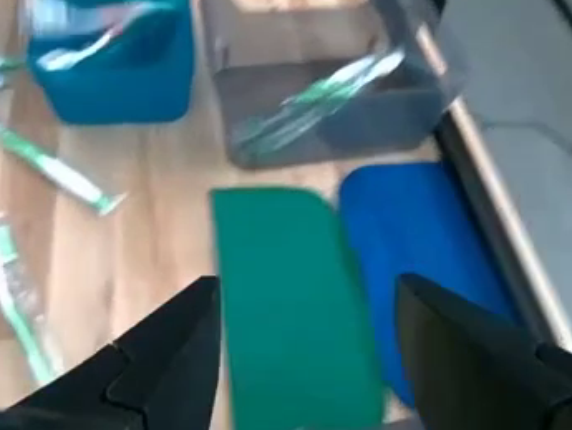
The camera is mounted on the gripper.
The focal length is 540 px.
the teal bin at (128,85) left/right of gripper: Left.
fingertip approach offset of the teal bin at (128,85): 32cm.
